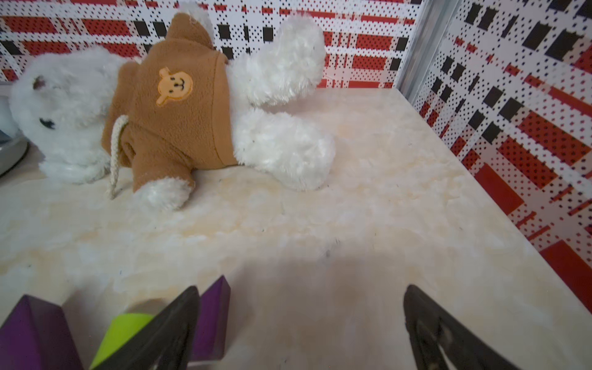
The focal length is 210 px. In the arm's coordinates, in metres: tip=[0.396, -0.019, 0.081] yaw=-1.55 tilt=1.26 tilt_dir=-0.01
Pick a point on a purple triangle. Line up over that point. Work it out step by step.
Purple triangle: pixel (211, 320)
Spot straight below the gripper: (290, 339)
Offset right in the image ≈ -0.050 m
Offset up in the image ≈ 0.002 m
Image right, in the arm's axes = (cos(yaw), sin(yaw)) = (cos(-1.55), sin(-1.55)) = (0.021, -1.000)
Image up, in the arm's axes = (-sin(yaw), cos(yaw)) = (1.000, 0.021)
Move = offset right × image right + offset up × image up = -0.050 × (0.021, -1.000) + 0.002 × (1.000, 0.021) = (0.001, 0.050) m
Goal = tip + move = (0.396, -0.019) + (0.001, 0.050) = (0.397, 0.031) m
Length of the move = √(0.001² + 0.050²) = 0.050 m
Lined up before the move (within 0.02 m)? 0.050 ≥ 0.02, so no
